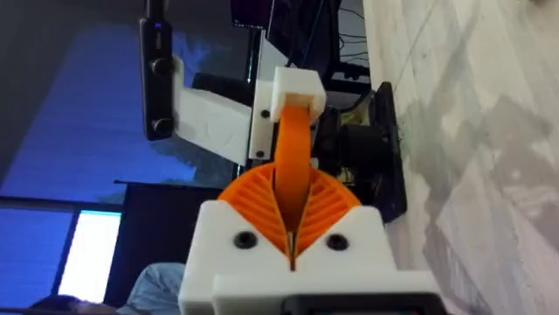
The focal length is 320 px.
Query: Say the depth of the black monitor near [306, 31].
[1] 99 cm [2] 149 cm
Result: 1
